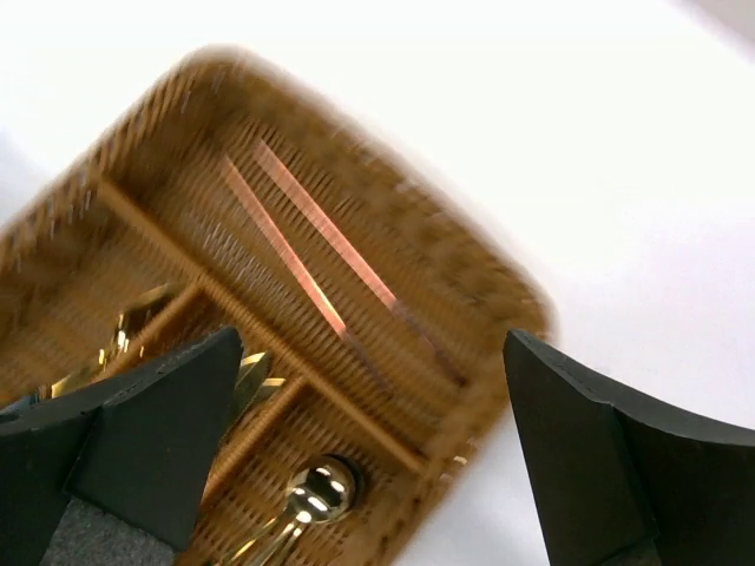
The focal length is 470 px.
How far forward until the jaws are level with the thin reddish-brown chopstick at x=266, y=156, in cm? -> 20
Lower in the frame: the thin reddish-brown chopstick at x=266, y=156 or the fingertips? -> the fingertips
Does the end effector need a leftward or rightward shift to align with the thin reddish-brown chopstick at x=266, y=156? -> left
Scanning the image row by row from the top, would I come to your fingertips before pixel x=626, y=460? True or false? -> true
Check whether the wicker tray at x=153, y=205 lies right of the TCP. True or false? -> false
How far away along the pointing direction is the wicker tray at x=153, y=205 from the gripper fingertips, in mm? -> 169
